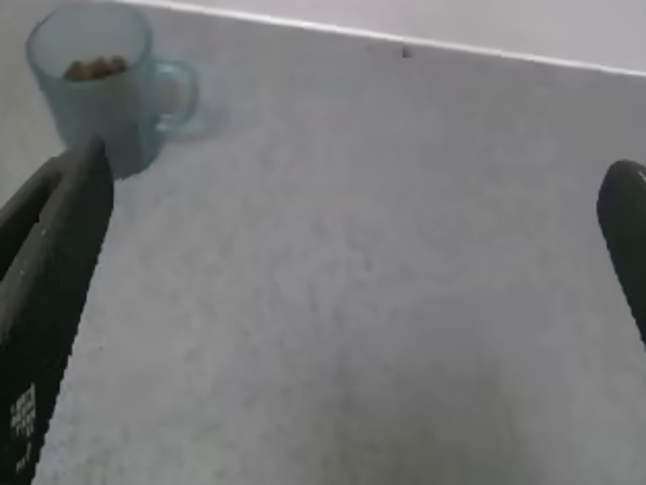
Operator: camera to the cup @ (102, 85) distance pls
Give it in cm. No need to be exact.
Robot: It's roughly 43 cm from the lens.
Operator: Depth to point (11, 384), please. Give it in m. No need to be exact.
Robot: Point (11, 384) sits about 0.08 m away.
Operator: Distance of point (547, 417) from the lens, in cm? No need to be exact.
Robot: About 44 cm from the camera.
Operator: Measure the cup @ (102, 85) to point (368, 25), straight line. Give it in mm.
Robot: I get 303 mm.
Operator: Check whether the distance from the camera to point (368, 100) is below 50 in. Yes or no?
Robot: Yes.
